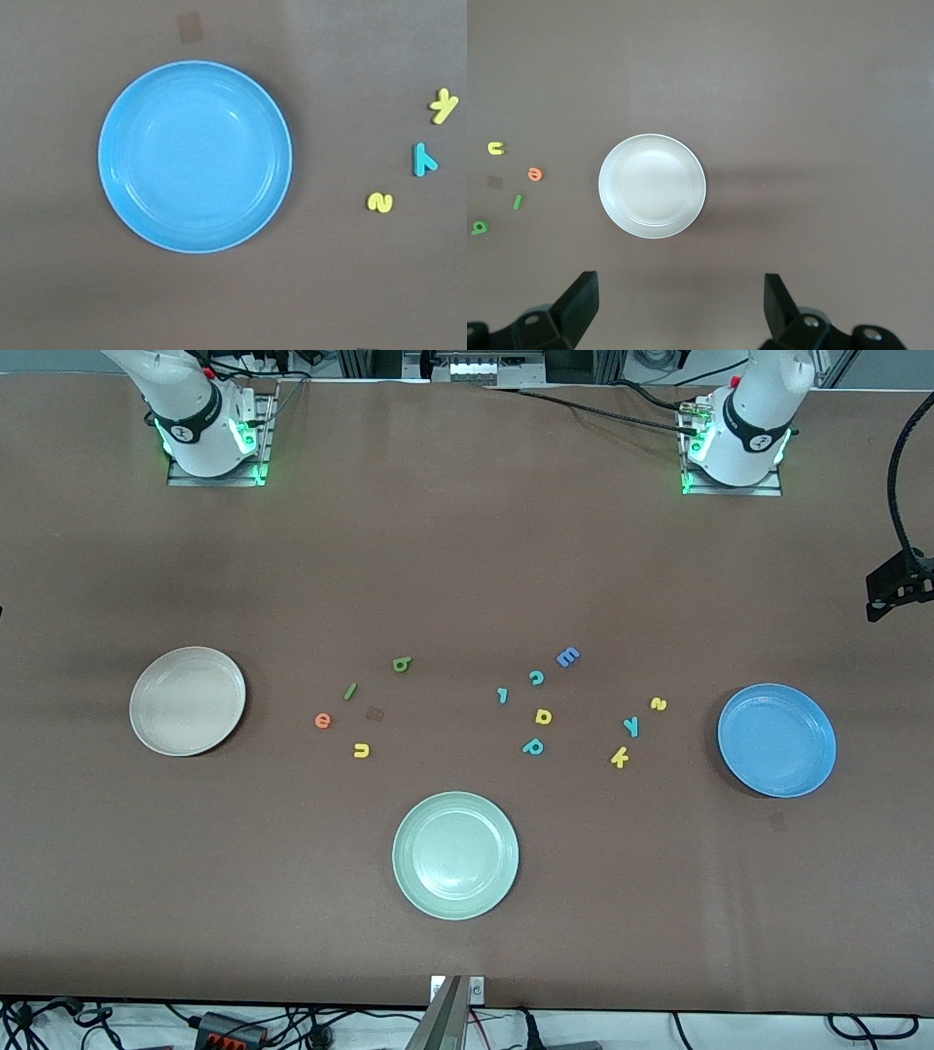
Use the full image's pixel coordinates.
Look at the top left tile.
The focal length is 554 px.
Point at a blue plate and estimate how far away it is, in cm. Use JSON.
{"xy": [197, 158], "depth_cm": 58.0}
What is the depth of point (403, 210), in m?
0.586
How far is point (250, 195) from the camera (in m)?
0.580
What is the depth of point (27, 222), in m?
0.596
